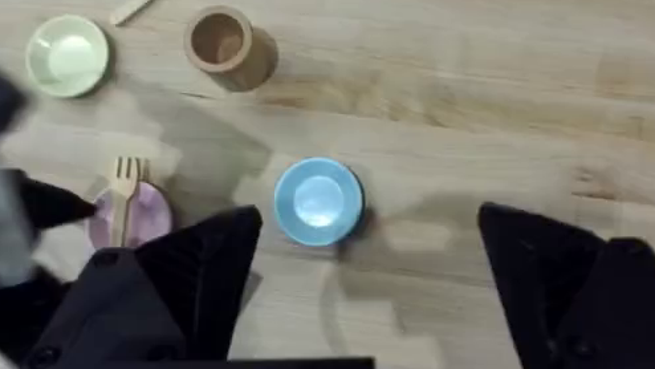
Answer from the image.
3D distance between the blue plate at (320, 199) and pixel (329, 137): 6cm
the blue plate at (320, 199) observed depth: 43cm
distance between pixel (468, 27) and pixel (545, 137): 12cm
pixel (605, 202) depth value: 41cm
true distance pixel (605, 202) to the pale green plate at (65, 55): 52cm
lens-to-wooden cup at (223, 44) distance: 44cm
